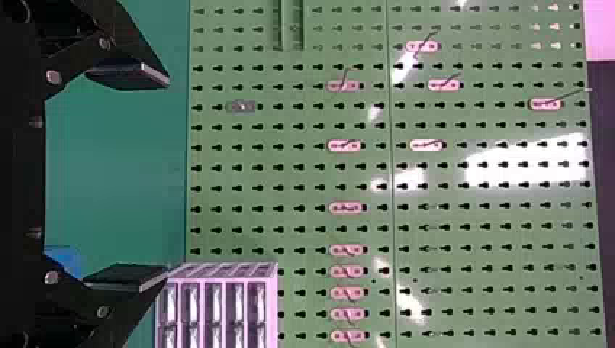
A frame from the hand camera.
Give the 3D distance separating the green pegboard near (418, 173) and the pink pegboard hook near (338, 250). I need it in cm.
26.7 centimeters
